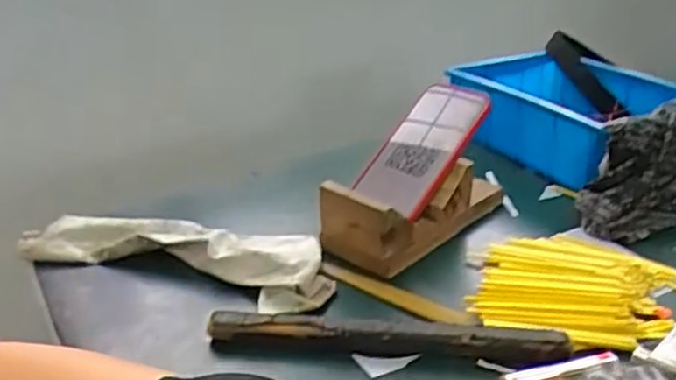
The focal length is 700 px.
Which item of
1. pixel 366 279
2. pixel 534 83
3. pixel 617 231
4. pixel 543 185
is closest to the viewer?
pixel 366 279

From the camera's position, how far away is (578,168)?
29.53 inches

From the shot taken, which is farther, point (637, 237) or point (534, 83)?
point (534, 83)

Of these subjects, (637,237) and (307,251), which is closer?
(307,251)

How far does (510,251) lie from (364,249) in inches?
5.05

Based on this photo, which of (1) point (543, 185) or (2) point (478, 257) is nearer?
(2) point (478, 257)

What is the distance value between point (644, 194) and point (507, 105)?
187 mm

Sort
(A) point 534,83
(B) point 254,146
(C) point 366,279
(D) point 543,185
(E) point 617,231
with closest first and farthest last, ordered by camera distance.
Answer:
(C) point 366,279
(E) point 617,231
(D) point 543,185
(A) point 534,83
(B) point 254,146

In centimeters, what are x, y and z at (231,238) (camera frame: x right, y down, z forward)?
(-9.2, 4.2, 60.7)

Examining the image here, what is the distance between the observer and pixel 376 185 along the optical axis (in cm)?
68.2

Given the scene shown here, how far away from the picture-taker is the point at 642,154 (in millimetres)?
673

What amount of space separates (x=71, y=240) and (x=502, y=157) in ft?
1.558

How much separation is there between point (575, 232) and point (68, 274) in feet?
1.534

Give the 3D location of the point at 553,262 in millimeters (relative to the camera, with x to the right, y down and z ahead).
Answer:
(185, 62, 597)

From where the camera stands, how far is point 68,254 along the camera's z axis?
620 mm

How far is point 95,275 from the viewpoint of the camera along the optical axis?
24.15 inches

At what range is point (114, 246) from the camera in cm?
61.5

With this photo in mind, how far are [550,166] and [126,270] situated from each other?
0.461 metres

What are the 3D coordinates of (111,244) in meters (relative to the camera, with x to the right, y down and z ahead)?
(-0.199, 0.048, 0.620)

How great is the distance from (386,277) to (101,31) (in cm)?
71.8

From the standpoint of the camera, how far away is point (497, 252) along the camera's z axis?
2.004 ft

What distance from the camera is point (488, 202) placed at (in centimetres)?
70.1

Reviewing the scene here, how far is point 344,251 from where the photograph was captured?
24.52 inches
